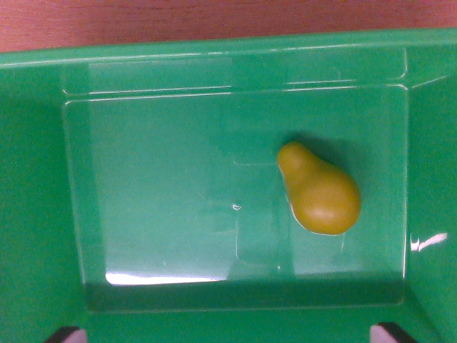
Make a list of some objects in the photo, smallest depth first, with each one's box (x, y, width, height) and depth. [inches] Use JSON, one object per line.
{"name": "yellow-brown pear", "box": [277, 141, 84, 94], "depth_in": 15.1}
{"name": "green plastic bin", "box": [0, 29, 457, 314], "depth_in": 18.0}

